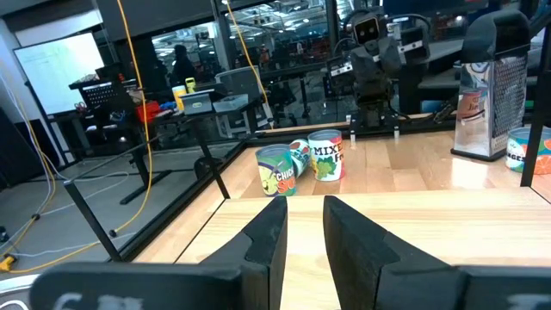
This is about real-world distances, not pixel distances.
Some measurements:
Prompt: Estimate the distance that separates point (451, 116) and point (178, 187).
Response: 2.70 m.

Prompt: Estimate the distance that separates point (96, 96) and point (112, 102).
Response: 0.14 m.

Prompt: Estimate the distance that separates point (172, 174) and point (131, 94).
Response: 1.29 m.

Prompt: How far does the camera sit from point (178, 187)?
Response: 2.91 m.

